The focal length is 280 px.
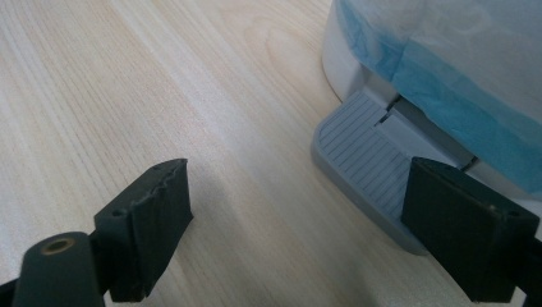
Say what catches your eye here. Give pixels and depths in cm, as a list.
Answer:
- grey ribbed pedal (364, 159): 10.9 cm

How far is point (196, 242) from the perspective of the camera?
9.8cm

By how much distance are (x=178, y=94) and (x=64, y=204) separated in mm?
64

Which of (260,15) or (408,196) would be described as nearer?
(408,196)

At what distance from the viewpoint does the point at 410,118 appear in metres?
0.112

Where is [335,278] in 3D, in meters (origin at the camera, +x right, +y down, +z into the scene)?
(0.023, 0.044, 0.098)

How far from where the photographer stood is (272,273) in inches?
3.79

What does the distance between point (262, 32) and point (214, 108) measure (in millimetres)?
63

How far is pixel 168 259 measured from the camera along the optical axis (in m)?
0.074

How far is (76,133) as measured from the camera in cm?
11.3

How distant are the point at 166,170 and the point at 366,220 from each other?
0.078 m

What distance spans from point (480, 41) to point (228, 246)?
9.3 cm

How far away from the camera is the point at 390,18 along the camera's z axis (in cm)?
8.1

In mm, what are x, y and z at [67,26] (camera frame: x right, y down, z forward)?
(-106, -67, 144)

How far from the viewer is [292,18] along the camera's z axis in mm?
171

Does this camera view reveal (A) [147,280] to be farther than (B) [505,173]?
No

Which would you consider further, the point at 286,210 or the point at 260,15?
the point at 260,15

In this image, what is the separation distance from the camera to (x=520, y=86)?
2.52 inches
